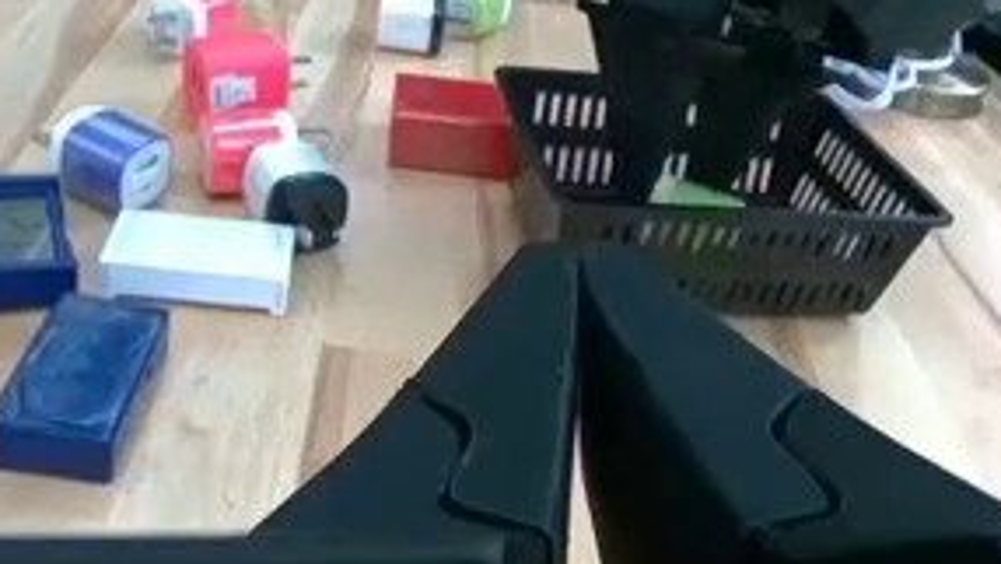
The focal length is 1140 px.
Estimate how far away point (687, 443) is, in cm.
6.9
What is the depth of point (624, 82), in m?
0.429
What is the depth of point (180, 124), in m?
0.500
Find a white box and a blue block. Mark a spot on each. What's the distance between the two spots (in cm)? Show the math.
White box: pixel (180, 257), depth ≈ 38.1 cm
Blue block: pixel (54, 432), depth ≈ 30.0 cm
Offset in the image plane ≈ 3.8 cm
Depth offset = 38.1 − 30.0 = 8.1 cm
Total distance = √(offset in the image plane² + depth offset²) = √(3.8² + 8.1²) = 8.9 cm
